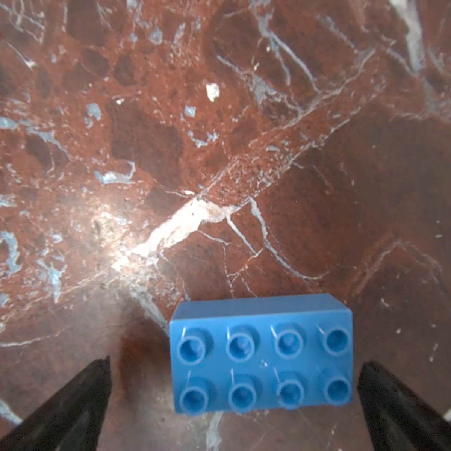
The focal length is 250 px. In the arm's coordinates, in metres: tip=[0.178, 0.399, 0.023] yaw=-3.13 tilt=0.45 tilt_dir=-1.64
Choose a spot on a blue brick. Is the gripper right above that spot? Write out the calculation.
Blue brick: pixel (261, 353)
Going straight down, the gripper lands at: (233, 371)
Gap right in the image ≈ 0.009 m
Gap up in the image ≈ 0.010 m
Image right, in the arm's axes = (cos(yaw), sin(yaw)) = (cos(-3.13), sin(-3.13)) = (-1.000, -0.012)
Image up, in the arm's axes = (-sin(yaw), cos(yaw)) = (0.012, -1.000)
Move = gap right · image right + gap up · image up = 0.009 · (-1.000, -0.012) + 0.010 · (0.012, -1.000) = (-0.009, -0.010) m
Goal = tip + move = (0.178, 0.399) + (-0.009, -0.010) = (0.169, 0.389) m
Distance to move = √((-0.009)² + (-0.010)²) = 0.013 m
Lined up (within 0.02 m)? 0.013 < 0.02, so yes
